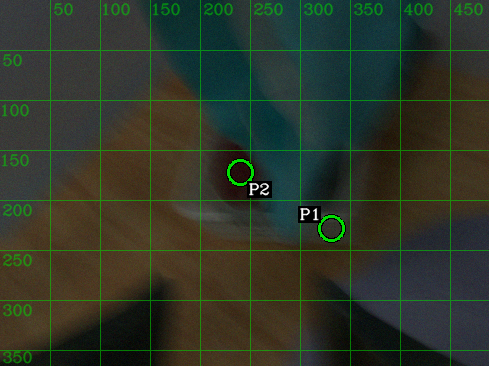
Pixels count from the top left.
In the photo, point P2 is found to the left of the gripper.
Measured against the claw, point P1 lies right.
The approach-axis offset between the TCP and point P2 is 33 cm.
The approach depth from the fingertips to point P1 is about 24 cm.
